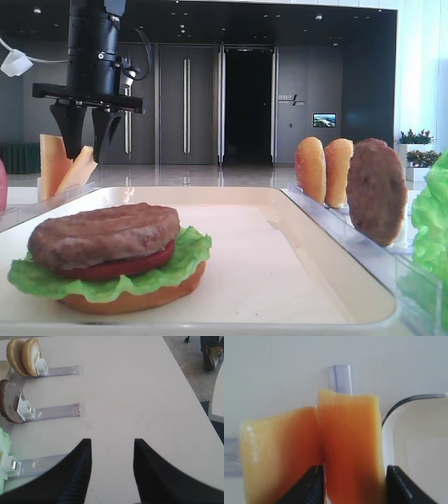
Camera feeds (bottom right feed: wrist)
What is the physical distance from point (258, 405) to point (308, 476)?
119mm

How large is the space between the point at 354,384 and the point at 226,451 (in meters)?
0.128

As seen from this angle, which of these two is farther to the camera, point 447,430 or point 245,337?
point 245,337

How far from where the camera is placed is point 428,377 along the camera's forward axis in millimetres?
166

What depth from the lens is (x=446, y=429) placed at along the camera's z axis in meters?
0.173

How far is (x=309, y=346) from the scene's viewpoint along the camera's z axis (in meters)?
0.183

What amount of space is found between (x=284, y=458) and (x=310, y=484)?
0.026 metres

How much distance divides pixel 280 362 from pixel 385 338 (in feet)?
0.267

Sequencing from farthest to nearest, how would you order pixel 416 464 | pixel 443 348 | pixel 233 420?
pixel 233 420 → pixel 416 464 → pixel 443 348

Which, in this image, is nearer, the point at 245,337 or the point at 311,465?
the point at 311,465

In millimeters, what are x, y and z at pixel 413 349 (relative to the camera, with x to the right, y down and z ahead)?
(54, -49, 165)

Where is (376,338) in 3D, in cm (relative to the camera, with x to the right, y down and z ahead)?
(2.8, -5.7, 16.9)

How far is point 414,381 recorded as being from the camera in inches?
6.66

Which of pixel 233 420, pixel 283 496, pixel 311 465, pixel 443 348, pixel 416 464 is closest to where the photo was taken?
pixel 283 496

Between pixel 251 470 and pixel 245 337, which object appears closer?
pixel 251 470

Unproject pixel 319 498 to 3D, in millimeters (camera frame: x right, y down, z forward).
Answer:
(-7, 35, 109)

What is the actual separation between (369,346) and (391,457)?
0.279 feet

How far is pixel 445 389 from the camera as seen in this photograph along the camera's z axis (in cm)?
16.6

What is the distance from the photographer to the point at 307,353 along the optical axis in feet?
0.604

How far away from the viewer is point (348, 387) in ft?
0.597

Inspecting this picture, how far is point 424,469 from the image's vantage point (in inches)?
7.21

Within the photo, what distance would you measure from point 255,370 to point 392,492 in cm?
14.9

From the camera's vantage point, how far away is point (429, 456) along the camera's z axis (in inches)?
7.09
